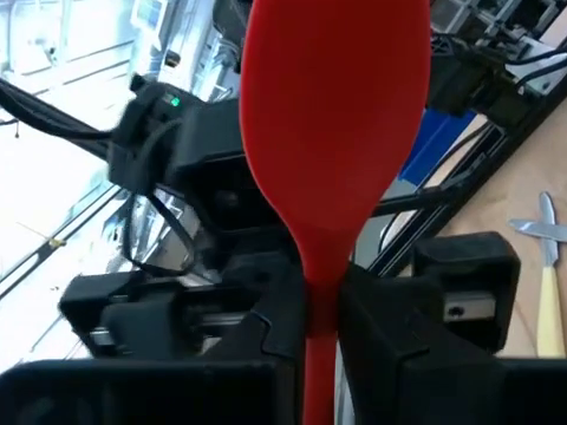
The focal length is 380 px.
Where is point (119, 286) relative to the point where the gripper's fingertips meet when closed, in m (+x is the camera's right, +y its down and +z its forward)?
(-0.079, 0.012, 0.050)

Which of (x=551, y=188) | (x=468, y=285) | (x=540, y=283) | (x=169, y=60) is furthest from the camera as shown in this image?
(x=169, y=60)

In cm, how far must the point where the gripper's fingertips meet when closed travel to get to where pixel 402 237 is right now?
60.9

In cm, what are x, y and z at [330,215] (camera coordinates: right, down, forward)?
(1.1, 0.1, 8.9)

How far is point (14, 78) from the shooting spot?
291.9 cm

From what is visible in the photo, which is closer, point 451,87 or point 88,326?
point 88,326

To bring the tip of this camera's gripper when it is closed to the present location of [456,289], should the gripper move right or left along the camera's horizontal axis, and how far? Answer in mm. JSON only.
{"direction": "right", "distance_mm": 51}

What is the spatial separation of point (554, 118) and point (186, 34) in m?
4.556

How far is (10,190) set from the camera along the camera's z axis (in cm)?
315.8

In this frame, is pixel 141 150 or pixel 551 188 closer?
pixel 141 150

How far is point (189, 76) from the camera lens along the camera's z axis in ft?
14.886

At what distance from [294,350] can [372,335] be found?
0.017 m

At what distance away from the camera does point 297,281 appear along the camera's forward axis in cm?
9.1

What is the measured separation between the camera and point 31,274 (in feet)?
9.466

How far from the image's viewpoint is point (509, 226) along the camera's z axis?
46.4cm

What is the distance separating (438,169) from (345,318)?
0.707 metres

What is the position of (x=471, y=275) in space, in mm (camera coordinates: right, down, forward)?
(65, 22, 130)

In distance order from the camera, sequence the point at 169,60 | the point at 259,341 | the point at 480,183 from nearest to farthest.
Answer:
the point at 259,341
the point at 480,183
the point at 169,60

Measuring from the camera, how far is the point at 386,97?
81 millimetres

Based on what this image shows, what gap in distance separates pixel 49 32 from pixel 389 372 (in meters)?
3.811

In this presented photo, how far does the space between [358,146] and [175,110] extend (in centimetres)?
14.8

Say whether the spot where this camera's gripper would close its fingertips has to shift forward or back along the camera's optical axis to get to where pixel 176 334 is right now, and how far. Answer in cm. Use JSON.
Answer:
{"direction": "forward", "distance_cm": 3.4}

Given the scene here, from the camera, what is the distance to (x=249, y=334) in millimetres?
65

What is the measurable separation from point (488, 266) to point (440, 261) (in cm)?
1.5

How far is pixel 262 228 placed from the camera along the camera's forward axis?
15.8 cm

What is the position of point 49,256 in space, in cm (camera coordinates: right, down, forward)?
(-187.8, 35.5, 300.9)
